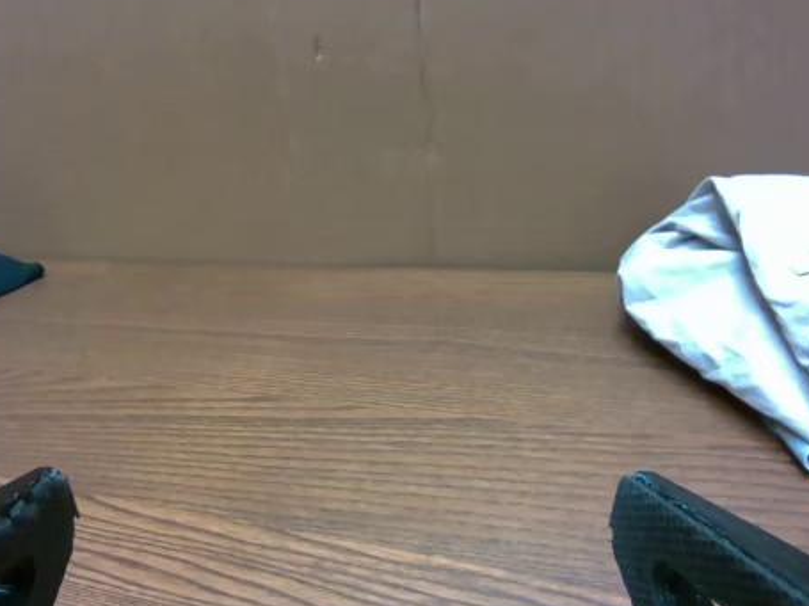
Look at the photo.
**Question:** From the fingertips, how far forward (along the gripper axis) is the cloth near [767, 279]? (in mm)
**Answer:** approx. 263 mm

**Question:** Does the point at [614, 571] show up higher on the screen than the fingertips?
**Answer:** no

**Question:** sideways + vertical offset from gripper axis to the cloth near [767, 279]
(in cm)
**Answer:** right by 26.9 cm, down by 7.4 cm

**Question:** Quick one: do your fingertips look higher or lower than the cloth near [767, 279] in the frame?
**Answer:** lower

